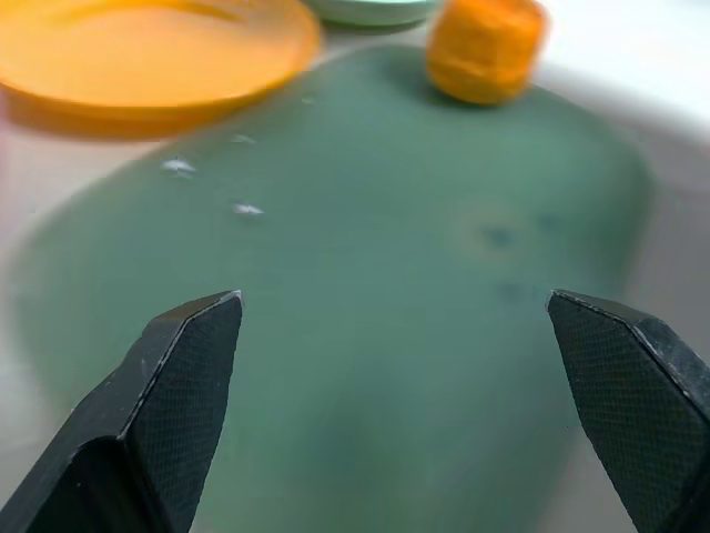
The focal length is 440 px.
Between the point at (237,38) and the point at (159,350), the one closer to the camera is the point at (159,350).
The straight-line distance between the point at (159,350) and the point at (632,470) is 3.1 inches.
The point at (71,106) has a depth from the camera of 8.4 inches.
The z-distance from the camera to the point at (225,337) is 3.6 inches.
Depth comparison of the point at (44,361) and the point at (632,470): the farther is the point at (44,361).
